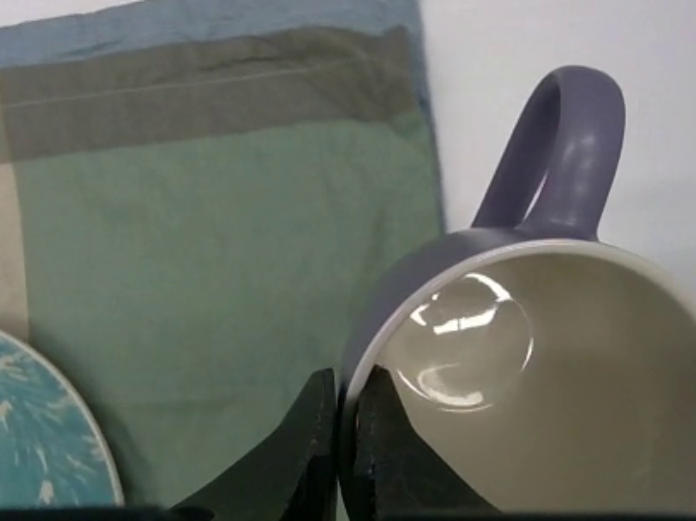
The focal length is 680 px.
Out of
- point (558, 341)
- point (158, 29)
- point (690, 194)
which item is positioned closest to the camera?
point (558, 341)

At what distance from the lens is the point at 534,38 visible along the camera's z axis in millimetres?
337

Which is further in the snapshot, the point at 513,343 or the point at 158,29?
the point at 158,29

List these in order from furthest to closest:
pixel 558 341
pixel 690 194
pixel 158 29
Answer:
pixel 158 29
pixel 690 194
pixel 558 341

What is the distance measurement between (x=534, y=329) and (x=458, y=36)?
0.208 m

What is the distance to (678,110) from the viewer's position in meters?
0.328

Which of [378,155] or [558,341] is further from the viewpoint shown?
[378,155]

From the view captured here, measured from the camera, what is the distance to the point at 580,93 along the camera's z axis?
0.140 meters

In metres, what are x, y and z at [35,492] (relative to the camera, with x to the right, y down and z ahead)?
(-0.151, 0.112, 0.327)

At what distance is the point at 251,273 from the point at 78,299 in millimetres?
88

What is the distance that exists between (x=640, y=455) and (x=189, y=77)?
0.907ft

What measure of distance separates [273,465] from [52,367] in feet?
0.866

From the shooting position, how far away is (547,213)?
0.138 meters

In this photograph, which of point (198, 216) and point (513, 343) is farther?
point (198, 216)

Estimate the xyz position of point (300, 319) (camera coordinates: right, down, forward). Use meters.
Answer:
(-0.022, 0.029, 0.328)

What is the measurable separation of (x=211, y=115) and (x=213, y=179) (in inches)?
1.25

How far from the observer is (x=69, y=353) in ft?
1.106

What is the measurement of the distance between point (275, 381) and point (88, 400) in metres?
0.092

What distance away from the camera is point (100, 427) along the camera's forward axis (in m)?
0.330

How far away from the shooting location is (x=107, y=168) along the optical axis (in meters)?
0.345

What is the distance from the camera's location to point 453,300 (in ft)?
0.590

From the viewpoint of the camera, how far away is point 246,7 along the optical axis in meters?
0.348

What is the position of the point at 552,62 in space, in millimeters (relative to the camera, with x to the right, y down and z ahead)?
(102, -98, 335)
